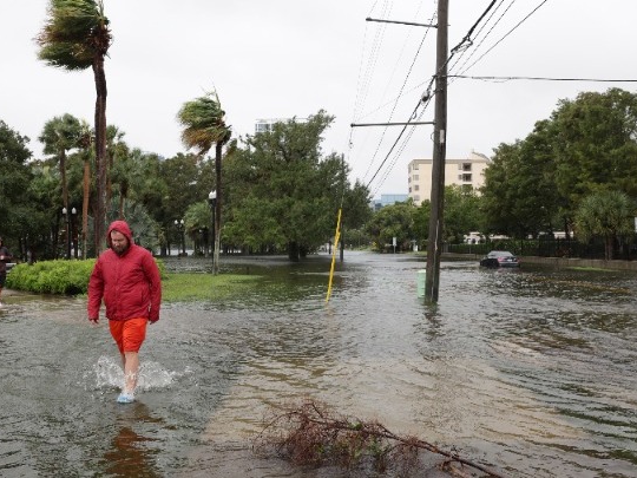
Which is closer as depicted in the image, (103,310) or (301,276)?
(103,310)

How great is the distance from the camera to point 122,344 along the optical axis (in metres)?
5.99

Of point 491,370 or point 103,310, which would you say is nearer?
point 491,370

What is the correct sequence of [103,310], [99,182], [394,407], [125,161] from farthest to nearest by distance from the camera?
1. [125,161]
2. [99,182]
3. [103,310]
4. [394,407]

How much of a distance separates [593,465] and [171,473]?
2.85 metres

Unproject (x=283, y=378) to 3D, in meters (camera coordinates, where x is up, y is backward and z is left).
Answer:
(-1.60, -7.00, 0.40)

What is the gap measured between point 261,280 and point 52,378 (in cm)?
1917

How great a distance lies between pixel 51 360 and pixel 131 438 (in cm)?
371

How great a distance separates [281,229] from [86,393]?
135 feet

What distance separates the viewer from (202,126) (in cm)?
2536

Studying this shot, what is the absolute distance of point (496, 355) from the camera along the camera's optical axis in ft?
28.1

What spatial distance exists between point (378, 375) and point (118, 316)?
3040 millimetres

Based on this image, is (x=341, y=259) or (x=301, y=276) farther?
(x=341, y=259)

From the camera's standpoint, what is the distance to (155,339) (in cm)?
970

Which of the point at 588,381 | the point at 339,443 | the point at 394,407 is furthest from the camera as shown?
the point at 588,381

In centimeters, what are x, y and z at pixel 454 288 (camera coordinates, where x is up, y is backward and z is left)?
(-174, -2157, -479)

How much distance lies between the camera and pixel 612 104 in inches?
1677

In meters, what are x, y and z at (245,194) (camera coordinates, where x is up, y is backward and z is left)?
(3.81, -51.58, 6.19)

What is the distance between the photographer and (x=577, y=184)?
135ft

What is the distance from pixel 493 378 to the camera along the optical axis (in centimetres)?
710

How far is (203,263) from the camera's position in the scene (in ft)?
164

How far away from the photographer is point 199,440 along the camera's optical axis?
15.3 feet

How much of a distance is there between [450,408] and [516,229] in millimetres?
59556
